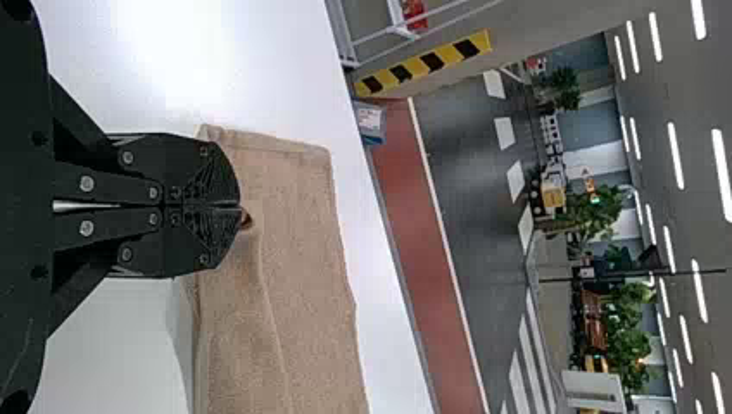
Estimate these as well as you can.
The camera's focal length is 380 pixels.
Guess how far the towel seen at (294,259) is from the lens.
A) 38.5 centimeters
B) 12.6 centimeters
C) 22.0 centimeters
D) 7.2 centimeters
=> A
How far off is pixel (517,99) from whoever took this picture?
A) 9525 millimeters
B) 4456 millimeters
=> A
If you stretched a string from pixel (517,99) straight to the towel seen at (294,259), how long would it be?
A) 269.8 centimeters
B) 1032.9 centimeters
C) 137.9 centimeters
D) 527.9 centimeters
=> B
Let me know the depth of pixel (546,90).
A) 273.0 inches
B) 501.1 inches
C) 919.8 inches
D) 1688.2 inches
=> B
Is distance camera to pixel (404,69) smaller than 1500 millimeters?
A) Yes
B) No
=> B
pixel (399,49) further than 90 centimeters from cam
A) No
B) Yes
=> B
